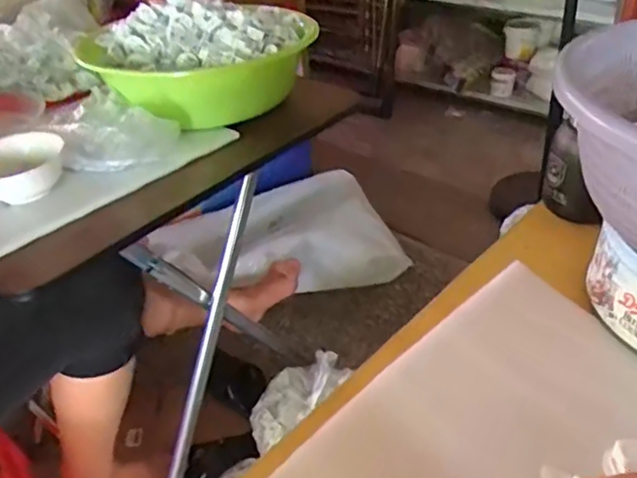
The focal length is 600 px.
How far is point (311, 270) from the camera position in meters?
1.495

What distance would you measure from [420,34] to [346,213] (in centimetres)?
106.7

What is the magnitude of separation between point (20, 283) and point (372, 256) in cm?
102.7

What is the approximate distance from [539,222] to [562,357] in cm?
20.0

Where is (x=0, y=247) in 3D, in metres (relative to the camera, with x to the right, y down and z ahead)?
(-0.343, 0.009, 0.649)

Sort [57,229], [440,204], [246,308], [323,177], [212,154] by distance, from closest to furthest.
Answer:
[57,229]
[212,154]
[246,308]
[323,177]
[440,204]

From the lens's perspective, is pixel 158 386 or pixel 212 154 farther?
pixel 158 386

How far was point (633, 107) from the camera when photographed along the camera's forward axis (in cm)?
52.3

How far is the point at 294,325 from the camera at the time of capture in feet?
4.878

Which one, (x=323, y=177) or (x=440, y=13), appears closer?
(x=323, y=177)

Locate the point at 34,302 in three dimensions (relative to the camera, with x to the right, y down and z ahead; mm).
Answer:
(-364, 81, 774)

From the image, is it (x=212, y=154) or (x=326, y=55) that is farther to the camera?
(x=326, y=55)

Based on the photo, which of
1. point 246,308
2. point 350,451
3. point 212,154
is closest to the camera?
point 350,451

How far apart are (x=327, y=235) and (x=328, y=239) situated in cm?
1.1

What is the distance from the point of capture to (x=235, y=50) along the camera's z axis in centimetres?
79.8

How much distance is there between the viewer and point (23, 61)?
90.2 cm

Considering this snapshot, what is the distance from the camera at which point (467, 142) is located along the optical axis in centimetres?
206.2

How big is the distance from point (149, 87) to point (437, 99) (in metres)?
1.685

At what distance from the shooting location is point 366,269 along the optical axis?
156.4 cm

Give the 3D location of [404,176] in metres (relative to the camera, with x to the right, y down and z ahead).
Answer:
(0.298, -0.216, 2.086)

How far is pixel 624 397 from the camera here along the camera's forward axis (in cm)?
40.7

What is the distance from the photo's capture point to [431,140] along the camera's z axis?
6.873 feet

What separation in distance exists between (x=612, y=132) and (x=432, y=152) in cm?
171.3
